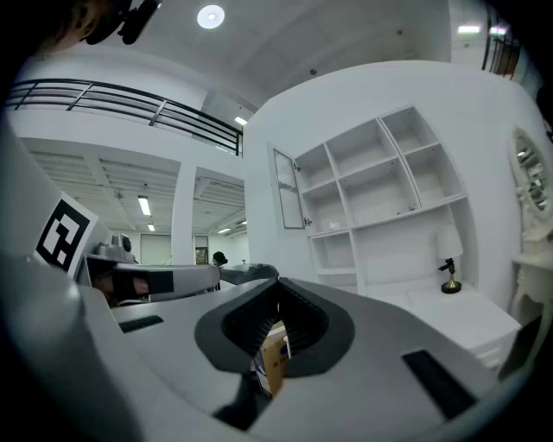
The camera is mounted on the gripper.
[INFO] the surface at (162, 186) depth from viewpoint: 197.8 centimetres.
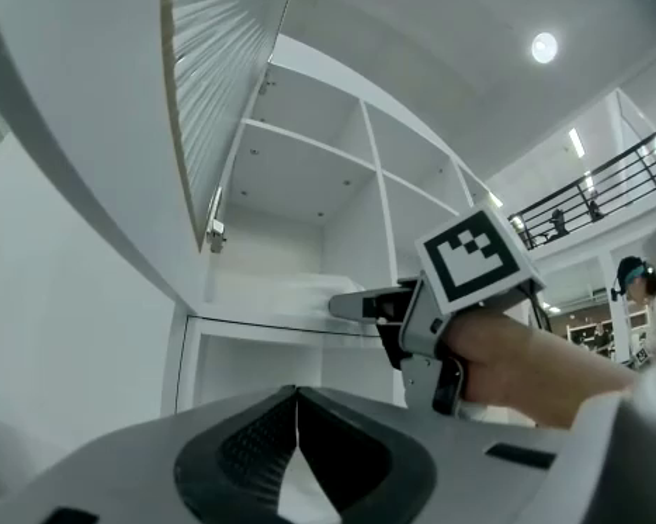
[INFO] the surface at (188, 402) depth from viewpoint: 15.3 centimetres.
